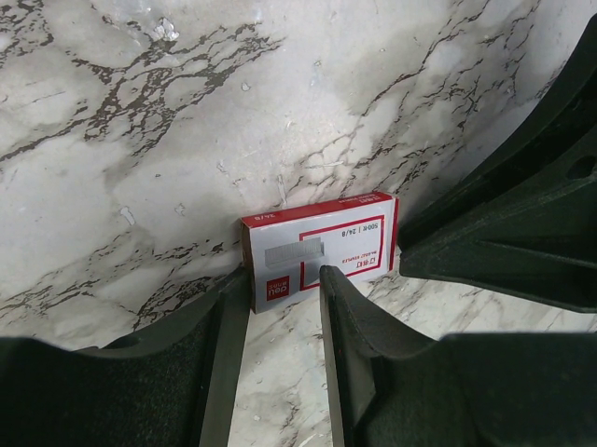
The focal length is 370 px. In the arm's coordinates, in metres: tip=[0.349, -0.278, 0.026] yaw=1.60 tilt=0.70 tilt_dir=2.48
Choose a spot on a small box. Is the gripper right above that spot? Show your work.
Small box: pixel (347, 233)
Where the gripper would land: (284, 273)
Offset right in the image ≈ 0.027 m
Offset up in the image ≈ 0.014 m
Image right, in the arm's axes = (cos(yaw), sin(yaw)) = (cos(1.60), sin(1.60)) = (-0.029, 1.000)
Image up, in the arm's axes = (-sin(yaw), cos(yaw)) = (-1.000, -0.029)
Move = offset right · image right + offset up · image up = 0.027 · (-0.029, 1.000) + 0.014 · (-1.000, -0.029) = (-0.015, 0.027) m
Target = tip + move = (0.349, -0.278) + (-0.015, 0.027) = (0.334, -0.251) m
Distance to move = √((-0.015)² + 0.027²) = 0.031 m
Lined up (within 0.02 m)? 0.031 ≥ 0.02, so no
